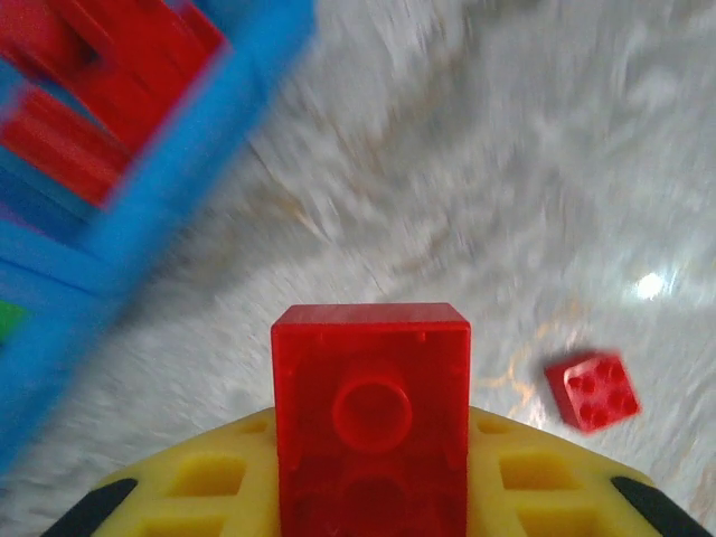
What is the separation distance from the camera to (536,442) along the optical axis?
0.233 ft

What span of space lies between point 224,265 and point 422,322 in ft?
0.583

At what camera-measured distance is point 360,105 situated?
0.236 metres

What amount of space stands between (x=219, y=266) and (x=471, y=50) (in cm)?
18.1

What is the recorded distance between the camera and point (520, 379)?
0.226 m

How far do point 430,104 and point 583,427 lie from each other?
7.13 inches

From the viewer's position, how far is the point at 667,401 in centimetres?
22.9

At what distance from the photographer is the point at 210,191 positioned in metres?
0.226

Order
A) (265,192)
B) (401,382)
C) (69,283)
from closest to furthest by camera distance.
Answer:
(401,382)
(69,283)
(265,192)

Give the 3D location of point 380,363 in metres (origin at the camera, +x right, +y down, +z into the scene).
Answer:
(0.003, 0.014, 0.064)

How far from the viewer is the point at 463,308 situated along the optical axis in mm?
228

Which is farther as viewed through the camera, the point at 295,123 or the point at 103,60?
the point at 295,123

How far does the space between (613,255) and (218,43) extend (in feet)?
0.732

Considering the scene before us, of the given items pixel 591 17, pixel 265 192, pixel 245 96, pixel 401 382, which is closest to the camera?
pixel 401 382

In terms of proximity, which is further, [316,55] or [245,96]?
[316,55]

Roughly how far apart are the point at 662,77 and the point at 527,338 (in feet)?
0.559

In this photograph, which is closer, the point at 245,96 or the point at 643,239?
the point at 245,96

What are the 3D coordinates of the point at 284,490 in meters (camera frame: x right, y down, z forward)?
(-0.012, 0.034, 0.067)

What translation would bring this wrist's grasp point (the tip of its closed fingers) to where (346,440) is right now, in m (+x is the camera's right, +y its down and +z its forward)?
(-0.004, -0.010, -0.030)

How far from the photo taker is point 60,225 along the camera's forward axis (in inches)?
8.11

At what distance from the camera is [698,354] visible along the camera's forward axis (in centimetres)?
23.3

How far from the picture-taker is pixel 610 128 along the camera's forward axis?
24.3cm

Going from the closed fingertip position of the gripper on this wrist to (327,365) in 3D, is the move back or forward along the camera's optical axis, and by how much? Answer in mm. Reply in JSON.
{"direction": "back", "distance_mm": 29}

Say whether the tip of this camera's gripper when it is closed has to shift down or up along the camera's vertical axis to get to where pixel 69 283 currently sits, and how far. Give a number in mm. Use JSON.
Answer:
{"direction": "up", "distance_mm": 30}

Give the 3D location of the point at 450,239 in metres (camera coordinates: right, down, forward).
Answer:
(0.046, -0.015, 0.232)

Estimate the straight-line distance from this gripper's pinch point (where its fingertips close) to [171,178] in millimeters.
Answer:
132

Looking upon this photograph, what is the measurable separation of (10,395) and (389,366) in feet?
0.549
